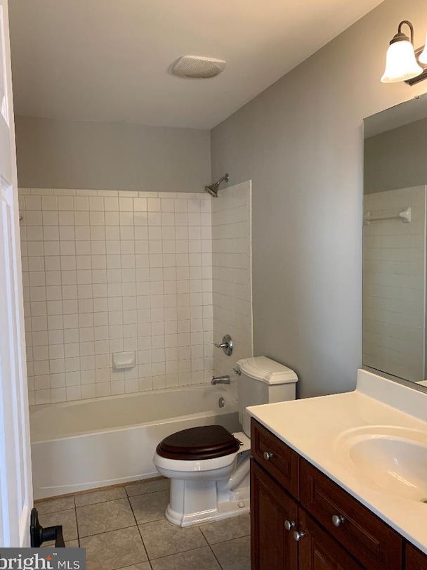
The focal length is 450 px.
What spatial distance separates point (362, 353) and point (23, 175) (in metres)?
2.59

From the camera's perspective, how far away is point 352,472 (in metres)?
1.25

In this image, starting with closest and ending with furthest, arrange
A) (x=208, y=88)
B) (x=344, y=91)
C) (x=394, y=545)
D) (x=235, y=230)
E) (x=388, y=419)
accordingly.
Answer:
(x=394, y=545) < (x=388, y=419) < (x=344, y=91) < (x=208, y=88) < (x=235, y=230)

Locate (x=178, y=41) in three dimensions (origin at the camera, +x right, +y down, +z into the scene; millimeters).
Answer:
(-161, -1133, 2060)

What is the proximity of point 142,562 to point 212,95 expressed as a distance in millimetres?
2628

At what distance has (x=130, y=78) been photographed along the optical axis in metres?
2.49

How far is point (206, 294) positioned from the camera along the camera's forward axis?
3.74 metres

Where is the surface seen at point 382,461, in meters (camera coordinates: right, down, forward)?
(0.55, 0.57, 1.46)

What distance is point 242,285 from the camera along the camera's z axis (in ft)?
10.3

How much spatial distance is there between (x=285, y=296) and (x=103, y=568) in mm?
1652

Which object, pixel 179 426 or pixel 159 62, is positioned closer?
pixel 159 62

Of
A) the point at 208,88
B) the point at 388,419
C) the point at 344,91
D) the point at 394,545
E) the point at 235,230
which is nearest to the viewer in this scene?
the point at 394,545

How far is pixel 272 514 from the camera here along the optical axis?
161 centimetres

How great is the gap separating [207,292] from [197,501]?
1676mm

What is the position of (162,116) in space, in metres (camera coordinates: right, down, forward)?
(-0.37, -1.22, 3.21)

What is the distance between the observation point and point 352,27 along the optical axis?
1.91 m

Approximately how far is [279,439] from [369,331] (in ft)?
2.17

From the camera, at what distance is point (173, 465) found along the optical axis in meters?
2.41

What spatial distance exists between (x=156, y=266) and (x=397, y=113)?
2266 mm

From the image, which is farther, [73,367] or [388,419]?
[73,367]

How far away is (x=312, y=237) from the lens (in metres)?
2.28

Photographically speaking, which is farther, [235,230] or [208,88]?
[235,230]

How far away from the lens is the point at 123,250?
3.47m
